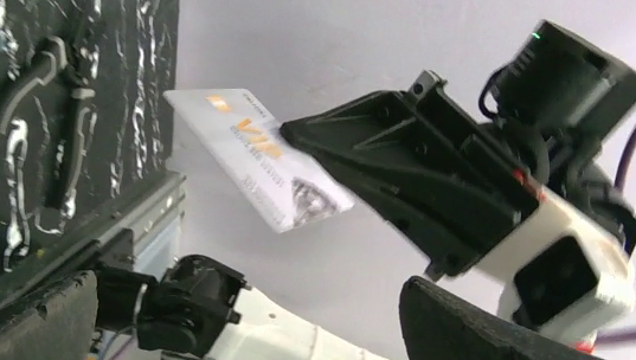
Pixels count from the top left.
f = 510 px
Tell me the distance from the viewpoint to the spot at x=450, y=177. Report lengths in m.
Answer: Around 0.267 m.
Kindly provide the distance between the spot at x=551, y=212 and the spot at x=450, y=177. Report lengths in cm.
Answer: It's about 5.6 cm.
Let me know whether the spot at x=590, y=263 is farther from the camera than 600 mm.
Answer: no
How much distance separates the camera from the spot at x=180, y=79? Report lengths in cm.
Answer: Maybe 68.5 cm.
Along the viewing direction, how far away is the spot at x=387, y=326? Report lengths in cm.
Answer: About 78.4 cm from the camera.
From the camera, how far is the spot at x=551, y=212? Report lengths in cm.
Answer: Approximately 27.4 cm.
